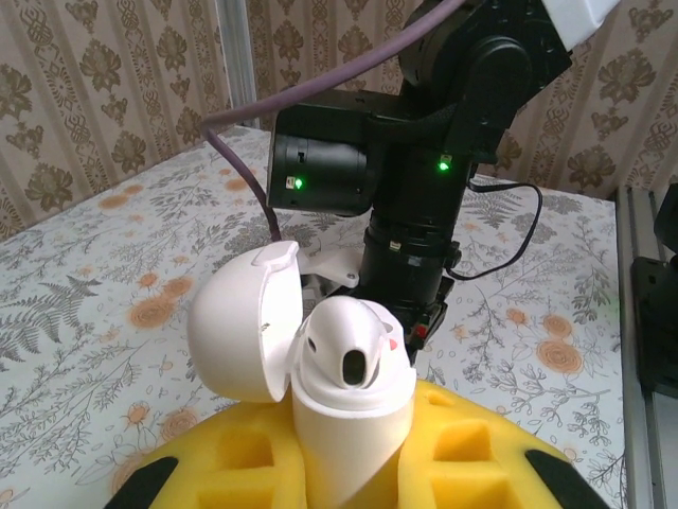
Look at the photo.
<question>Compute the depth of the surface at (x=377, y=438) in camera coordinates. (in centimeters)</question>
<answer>6.1 cm</answer>
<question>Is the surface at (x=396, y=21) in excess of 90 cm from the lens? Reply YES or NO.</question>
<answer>NO</answer>
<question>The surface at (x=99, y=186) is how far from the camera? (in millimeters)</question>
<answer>665 mm</answer>
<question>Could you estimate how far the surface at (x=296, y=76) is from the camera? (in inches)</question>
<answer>32.1 in</answer>
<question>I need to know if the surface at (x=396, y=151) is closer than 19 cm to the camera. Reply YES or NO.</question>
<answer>NO</answer>
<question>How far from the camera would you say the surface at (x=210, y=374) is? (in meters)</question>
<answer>0.061 m</answer>
